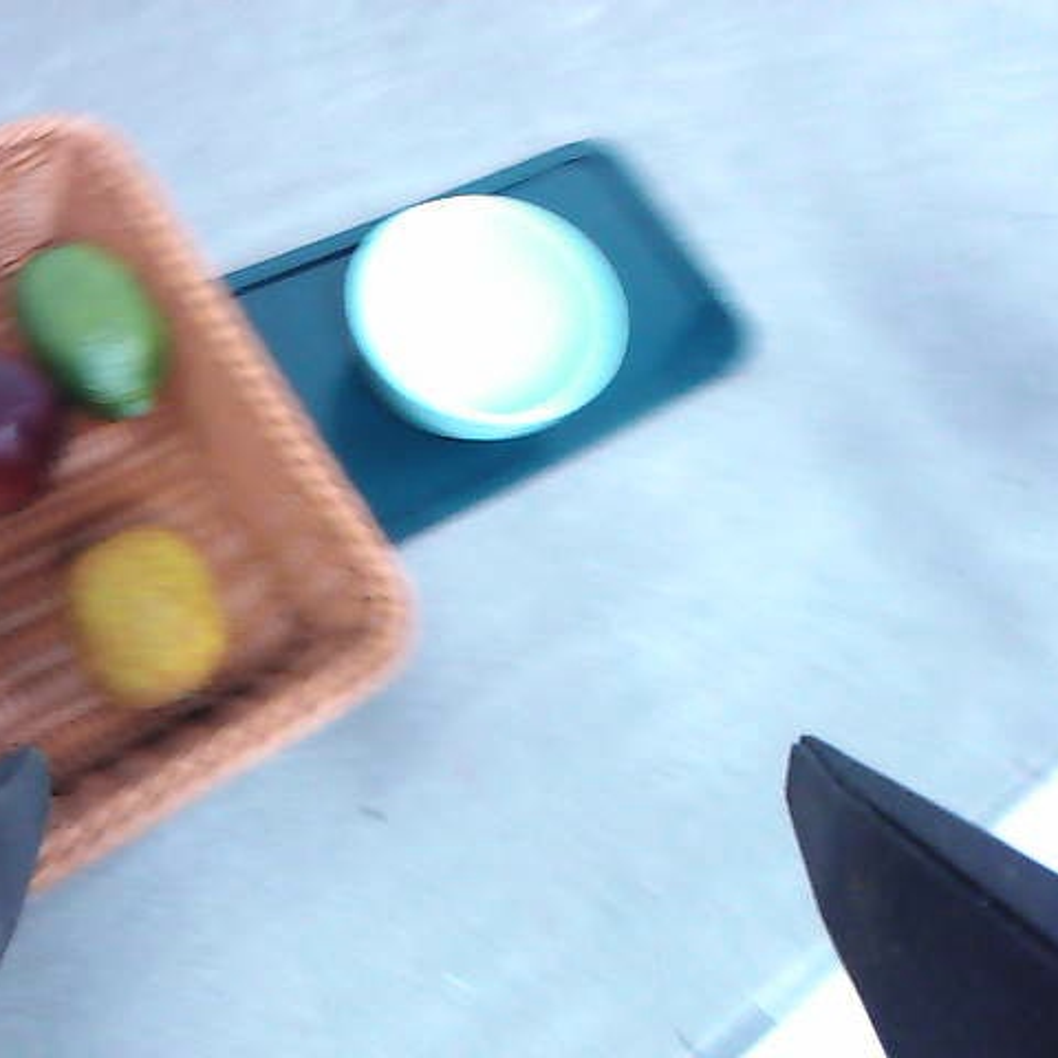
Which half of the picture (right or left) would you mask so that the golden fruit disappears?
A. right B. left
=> B
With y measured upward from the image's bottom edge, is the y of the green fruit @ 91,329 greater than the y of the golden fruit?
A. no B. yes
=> B
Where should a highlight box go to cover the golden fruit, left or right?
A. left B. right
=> A
